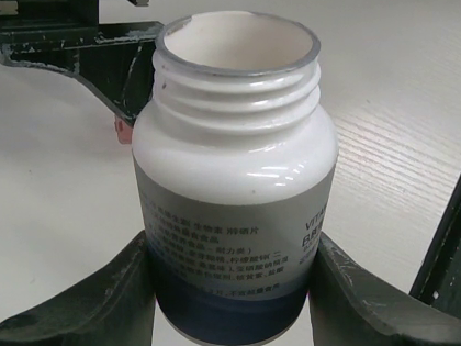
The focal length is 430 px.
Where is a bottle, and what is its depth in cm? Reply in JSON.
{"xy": [235, 149], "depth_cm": 9.1}
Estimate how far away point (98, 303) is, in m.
0.088
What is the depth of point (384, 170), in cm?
37.6
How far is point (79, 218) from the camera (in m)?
0.371
